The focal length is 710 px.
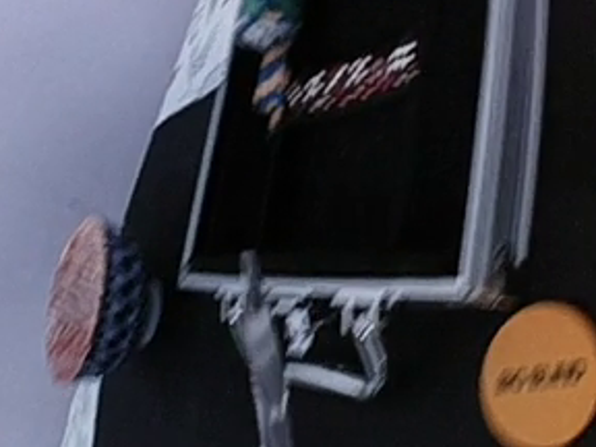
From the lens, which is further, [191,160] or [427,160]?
[191,160]

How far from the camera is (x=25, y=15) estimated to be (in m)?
0.56

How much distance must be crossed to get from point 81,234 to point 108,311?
96 mm

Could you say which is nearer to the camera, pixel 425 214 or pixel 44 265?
pixel 425 214

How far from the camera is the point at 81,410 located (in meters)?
0.56

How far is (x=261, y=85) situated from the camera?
376 mm

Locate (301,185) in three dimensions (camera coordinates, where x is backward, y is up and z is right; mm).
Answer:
(-350, 19, 2)

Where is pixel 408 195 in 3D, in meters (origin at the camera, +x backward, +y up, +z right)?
(-0.274, 0.011, 0.043)

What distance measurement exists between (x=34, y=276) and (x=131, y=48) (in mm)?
223

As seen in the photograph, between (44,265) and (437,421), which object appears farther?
(44,265)

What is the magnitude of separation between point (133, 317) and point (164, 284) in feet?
0.14

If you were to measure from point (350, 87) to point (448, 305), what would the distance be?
0.12 metres

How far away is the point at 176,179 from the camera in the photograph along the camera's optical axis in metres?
0.50

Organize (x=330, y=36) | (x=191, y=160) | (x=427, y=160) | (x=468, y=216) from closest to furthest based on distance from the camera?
(x=468, y=216) → (x=427, y=160) → (x=330, y=36) → (x=191, y=160)

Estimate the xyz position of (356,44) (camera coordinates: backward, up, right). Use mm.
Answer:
(-350, 91, 30)

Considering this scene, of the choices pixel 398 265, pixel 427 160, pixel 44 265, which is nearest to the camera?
pixel 398 265

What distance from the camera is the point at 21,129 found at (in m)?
0.58

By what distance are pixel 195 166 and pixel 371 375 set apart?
25.7 centimetres

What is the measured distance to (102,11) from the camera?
58.9 cm

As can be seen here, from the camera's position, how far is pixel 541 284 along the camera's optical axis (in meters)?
0.23

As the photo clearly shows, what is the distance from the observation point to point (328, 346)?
12.10 inches

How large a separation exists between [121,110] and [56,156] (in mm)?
71

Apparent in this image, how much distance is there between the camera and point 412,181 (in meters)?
0.28
